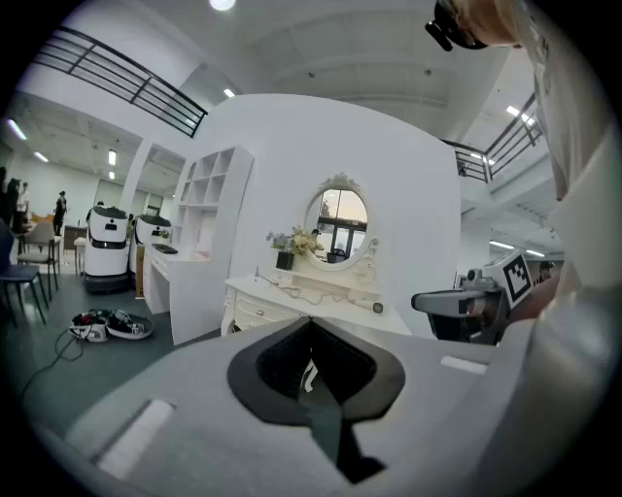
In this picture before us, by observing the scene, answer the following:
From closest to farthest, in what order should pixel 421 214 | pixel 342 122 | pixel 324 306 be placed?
pixel 324 306 < pixel 421 214 < pixel 342 122

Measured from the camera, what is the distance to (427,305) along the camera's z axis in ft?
0.559

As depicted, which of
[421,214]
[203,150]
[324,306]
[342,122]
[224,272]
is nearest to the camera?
[324,306]

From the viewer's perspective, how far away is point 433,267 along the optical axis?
0.817m

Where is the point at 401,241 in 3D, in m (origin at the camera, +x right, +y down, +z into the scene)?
(0.616, -0.039, 0.907)

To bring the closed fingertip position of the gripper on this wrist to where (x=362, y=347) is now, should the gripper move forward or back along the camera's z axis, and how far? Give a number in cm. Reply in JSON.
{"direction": "back", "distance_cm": 4.7}

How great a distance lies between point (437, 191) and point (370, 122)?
84.5 cm

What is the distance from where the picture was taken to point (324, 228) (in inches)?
44.49

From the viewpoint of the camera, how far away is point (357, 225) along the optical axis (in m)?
1.056

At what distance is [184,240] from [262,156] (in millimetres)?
1392

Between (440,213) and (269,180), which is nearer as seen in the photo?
(440,213)

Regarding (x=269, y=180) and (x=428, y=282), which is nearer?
(x=428, y=282)

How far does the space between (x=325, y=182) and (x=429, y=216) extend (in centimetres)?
80.0

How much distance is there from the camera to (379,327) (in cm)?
56.9

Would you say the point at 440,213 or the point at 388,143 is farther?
the point at 388,143

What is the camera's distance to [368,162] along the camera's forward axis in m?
1.025

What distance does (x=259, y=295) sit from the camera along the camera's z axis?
0.721 metres

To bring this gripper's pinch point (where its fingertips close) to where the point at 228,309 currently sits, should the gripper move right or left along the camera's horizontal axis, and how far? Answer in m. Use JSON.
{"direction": "left", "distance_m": 0.531}

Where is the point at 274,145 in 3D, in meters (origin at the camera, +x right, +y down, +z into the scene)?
(-0.402, -1.112, 1.382)

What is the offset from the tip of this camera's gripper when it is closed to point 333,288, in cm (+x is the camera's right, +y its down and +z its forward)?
(13.7, 22.0, 81.7)

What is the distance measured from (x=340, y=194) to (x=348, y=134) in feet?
1.994

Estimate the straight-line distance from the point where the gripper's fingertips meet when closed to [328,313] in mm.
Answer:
615

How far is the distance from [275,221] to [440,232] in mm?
1303

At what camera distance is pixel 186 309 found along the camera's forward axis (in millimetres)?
1012

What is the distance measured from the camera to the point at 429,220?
85.1 cm

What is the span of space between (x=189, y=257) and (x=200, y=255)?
7.92 inches

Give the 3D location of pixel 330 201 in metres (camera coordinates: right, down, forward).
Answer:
(0.153, -0.361, 1.122)
